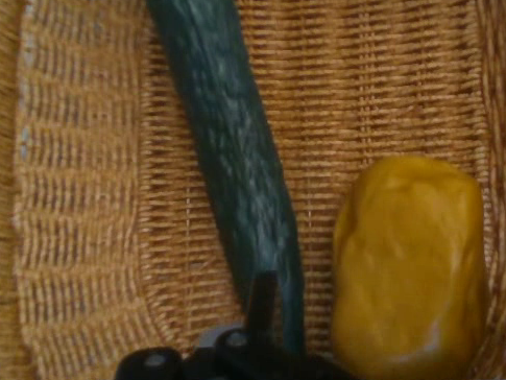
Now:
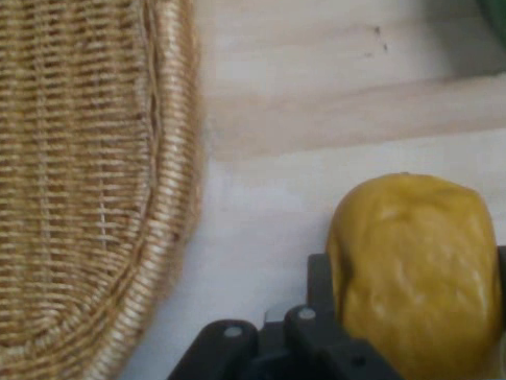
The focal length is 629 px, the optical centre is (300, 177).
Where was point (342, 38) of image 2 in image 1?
out of view
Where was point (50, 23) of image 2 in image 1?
[376, 83]
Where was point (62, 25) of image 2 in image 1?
[390, 87]
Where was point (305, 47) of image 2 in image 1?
out of view
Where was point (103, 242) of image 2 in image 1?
hidden
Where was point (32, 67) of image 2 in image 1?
[357, 128]
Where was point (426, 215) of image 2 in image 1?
moved
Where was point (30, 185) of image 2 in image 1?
hidden
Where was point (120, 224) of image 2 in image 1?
hidden
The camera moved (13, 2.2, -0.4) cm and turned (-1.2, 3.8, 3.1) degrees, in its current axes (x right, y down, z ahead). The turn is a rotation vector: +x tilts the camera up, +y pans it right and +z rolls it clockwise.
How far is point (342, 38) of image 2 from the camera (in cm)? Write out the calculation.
Match in image 1: out of view, so can't triangulate
Depth: about 26.9 cm
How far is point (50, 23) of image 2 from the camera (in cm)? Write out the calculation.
Match in image 1: (376, 83)
Lens distortion: small
Without the rotation = (376, 83) rotated by (1.2, -3.8, -3.1) degrees = (329, 67)
Shift in x = 329 - 50 = 279 px
Pixels from centre = 329 - 300 = 29 px
Depth = (focal length * move right - pixels from centre * move ahead) / shift = (629 * 13 - 29 * (-0.4)) / 279 = (8177 - (-11.6)) / 279 = 8188.6 / 279 = 29.3 cm
